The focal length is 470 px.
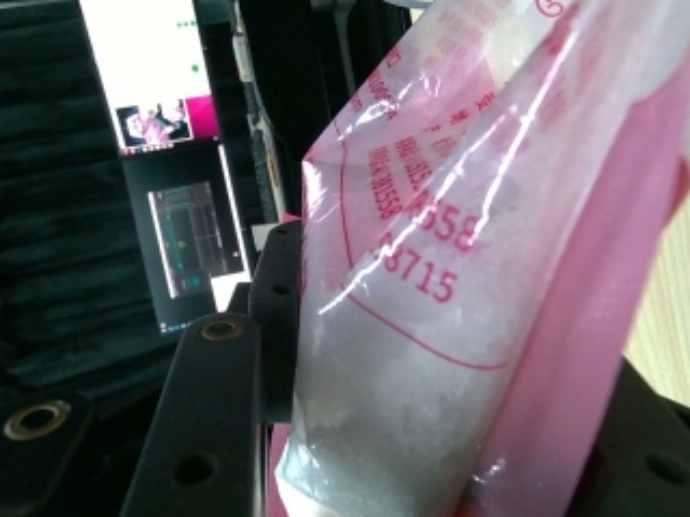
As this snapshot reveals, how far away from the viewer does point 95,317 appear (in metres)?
2.818

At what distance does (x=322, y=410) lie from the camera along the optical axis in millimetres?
75

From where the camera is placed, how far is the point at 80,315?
280.3 centimetres

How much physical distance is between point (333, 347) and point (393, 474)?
0.069 feet

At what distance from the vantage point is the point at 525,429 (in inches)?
2.40

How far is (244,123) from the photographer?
2.226 metres

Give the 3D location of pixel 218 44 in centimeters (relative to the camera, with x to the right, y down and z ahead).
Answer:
(-58.6, -99.7, 215.6)

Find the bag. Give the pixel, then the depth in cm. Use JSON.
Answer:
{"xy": [484, 291], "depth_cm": 6.0}

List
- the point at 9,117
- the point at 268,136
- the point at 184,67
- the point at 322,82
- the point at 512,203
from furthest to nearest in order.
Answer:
1. the point at 9,117
2. the point at 184,67
3. the point at 268,136
4. the point at 322,82
5. the point at 512,203

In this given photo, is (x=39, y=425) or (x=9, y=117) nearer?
(x=39, y=425)

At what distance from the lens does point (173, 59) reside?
2.039 m

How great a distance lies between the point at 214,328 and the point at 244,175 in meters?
2.232

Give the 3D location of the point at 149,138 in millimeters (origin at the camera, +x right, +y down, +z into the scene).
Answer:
(-876, -537, 2078)

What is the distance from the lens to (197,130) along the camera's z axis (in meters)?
2.102

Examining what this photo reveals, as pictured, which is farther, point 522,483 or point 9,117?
point 9,117

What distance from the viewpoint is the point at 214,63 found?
2170 mm

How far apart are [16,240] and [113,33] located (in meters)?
1.452

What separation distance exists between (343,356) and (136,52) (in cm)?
232.9
